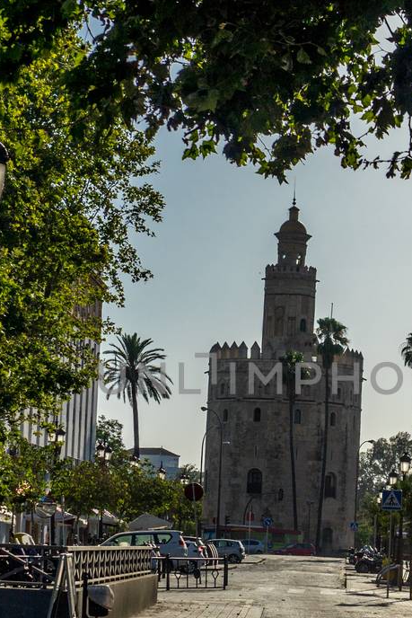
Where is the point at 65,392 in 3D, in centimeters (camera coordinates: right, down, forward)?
(-298, 180, 3013)

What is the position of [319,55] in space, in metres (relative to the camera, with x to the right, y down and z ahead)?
(0.68, -1.51, 8.40)

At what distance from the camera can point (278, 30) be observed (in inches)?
315

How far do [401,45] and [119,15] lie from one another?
6.15 feet

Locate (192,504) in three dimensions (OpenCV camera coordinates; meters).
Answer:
(-0.74, 10.68, 76.38)

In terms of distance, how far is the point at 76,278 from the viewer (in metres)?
31.9

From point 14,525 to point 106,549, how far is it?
96.6 feet

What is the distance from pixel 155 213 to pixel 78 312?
26081mm

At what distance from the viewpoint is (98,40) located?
7992mm

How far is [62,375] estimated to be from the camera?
95.6 feet

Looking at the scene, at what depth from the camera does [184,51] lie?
844 centimetres

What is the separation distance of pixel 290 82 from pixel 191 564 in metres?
37.8

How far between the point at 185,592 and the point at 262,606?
510 centimetres

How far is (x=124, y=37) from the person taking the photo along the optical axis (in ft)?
25.6

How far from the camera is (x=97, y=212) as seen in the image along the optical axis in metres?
35.2

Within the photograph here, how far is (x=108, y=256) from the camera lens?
32.0 metres

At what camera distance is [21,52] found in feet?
24.3
